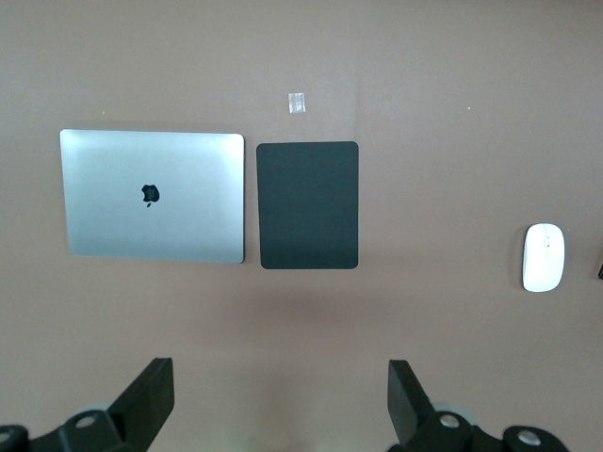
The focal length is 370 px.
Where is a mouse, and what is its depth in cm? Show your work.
Pixel: (545, 244)
Edge pixels: (543, 223), (543, 291)
Apparent size = 291 - 223 = 68 px
True size ≈ 11.2 cm
Depth = focal length · true size / apparent size = 370 · 11.2 / 68 = 60.9 cm
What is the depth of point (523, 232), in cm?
58.8
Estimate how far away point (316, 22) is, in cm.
54.7
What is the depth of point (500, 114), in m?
0.557
